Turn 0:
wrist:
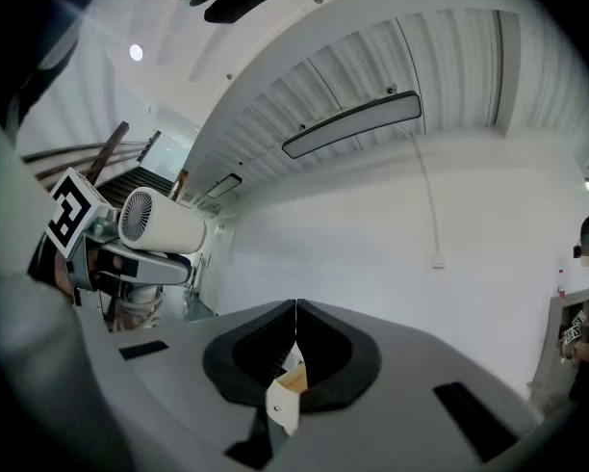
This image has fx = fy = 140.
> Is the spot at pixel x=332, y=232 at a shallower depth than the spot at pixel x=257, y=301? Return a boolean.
true
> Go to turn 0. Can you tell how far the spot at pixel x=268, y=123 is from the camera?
1.30 metres
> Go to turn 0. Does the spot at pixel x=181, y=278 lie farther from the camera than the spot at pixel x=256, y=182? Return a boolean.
false
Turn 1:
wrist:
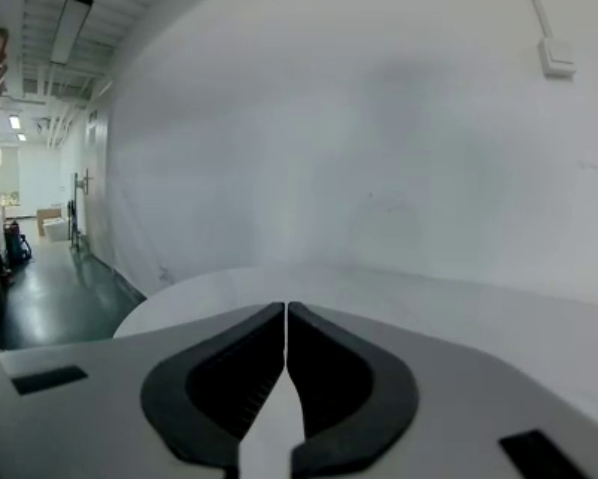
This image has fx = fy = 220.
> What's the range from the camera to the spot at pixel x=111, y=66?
1.60 metres
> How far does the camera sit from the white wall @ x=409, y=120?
0.47 metres
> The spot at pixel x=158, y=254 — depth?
1.27 metres
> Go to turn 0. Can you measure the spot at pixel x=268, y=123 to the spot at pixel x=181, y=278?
1.70 metres
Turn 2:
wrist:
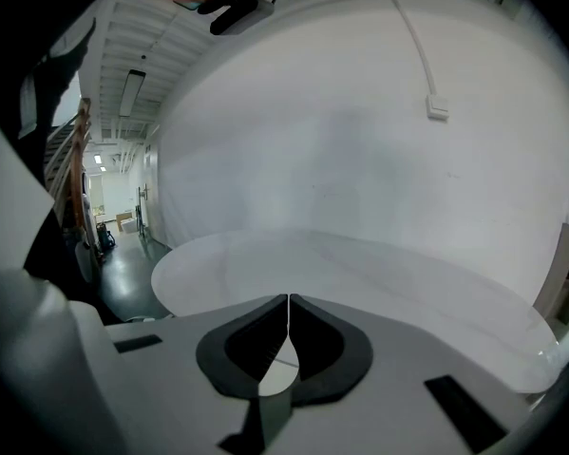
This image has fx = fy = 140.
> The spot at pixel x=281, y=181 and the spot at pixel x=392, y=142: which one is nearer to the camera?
the spot at pixel x=392, y=142
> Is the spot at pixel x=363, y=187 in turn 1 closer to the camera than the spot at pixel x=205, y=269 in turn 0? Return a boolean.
true
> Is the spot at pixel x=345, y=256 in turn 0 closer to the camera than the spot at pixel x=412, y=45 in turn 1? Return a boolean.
false
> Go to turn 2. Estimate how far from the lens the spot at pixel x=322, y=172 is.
0.55 metres
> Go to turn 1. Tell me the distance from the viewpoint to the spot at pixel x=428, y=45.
0.39 metres
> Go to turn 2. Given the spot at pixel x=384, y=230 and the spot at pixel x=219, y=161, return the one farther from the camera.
the spot at pixel x=219, y=161
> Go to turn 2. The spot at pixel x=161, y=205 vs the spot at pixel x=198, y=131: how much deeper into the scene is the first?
0.88 metres
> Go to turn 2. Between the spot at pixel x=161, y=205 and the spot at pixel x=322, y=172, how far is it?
2.47 metres
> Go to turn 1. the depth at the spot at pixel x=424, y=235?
0.52 metres
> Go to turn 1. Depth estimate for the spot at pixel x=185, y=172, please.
0.97 metres
